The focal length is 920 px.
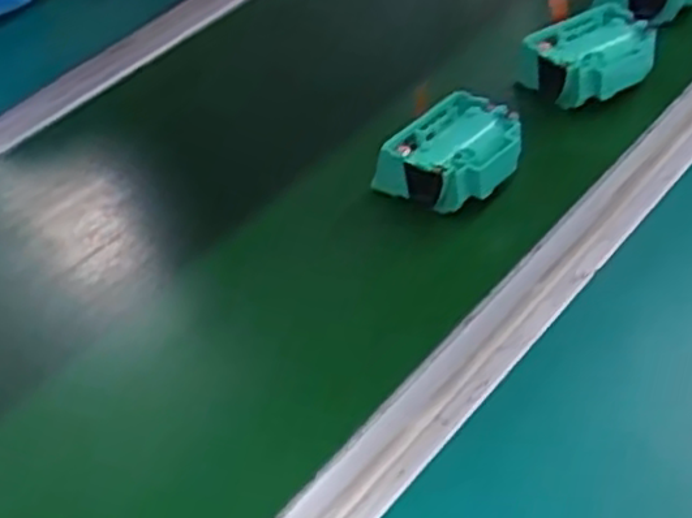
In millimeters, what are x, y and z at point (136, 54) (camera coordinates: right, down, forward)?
(-177, -173, 776)

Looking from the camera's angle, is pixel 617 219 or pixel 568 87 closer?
pixel 617 219

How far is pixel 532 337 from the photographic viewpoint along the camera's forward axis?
18.70 inches

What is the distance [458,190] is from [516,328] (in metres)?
0.103

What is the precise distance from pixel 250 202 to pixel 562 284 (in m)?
0.517

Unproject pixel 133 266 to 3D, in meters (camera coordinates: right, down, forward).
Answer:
(-0.210, 0.007, 0.911)

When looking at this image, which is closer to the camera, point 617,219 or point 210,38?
point 617,219

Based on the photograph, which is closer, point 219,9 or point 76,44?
point 219,9

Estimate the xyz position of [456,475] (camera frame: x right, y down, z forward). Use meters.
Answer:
(0.052, 0.102, 0.429)

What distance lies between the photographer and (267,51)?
0.858 metres

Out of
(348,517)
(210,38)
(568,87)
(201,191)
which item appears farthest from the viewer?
(201,191)

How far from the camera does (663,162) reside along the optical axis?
22.06 inches

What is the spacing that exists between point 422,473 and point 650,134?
284 mm

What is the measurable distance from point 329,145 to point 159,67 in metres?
0.241

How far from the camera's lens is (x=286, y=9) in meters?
0.837

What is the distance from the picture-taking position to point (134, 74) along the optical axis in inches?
31.03

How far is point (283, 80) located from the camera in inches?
35.28

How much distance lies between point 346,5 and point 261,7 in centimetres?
12.0

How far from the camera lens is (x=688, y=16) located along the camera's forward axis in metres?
0.666

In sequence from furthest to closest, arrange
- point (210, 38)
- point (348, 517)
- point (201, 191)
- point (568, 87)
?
point (201, 191) > point (210, 38) > point (568, 87) > point (348, 517)

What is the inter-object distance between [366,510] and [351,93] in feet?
1.964

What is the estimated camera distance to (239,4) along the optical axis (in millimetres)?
800

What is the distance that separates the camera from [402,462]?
1.419ft
